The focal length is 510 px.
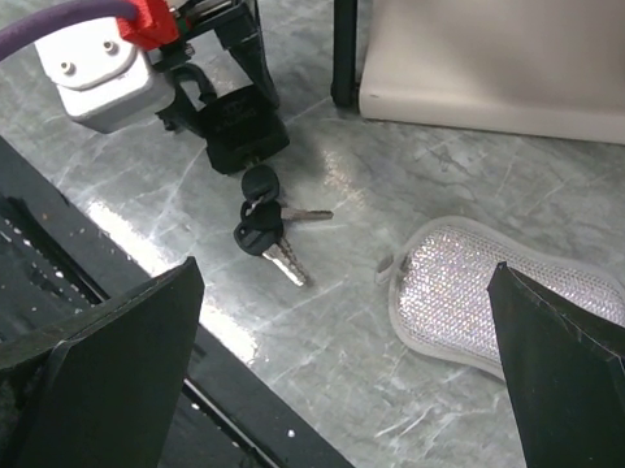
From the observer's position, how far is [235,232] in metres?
0.364

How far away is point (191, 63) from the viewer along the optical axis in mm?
410

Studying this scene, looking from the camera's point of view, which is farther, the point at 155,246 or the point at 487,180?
the point at 155,246

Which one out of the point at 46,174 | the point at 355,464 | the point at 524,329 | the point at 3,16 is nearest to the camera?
the point at 524,329

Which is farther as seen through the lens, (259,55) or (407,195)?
(407,195)

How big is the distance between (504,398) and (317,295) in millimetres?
140

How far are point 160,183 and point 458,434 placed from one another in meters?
0.275

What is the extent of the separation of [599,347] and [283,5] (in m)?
0.389

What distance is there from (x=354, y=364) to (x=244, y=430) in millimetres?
86

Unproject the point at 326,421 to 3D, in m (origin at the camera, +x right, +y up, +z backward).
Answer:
(0.010, -0.123, -0.340)

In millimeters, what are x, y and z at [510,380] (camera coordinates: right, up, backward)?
(51, -38, -128)

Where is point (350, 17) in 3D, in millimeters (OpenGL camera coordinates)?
(25, 142, -330)

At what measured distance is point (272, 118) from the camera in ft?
1.172

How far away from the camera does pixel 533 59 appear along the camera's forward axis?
335mm

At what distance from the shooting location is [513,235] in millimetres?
339

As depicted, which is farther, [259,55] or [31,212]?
[31,212]

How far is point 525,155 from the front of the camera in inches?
13.70

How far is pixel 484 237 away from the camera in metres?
0.332

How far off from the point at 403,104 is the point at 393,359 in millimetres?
173

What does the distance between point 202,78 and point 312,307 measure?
0.191m

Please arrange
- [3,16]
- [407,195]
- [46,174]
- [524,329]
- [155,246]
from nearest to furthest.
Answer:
[524,329] < [407,195] < [155,246] < [46,174] < [3,16]

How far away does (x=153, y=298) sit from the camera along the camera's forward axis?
0.404 feet

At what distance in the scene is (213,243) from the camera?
0.378 m
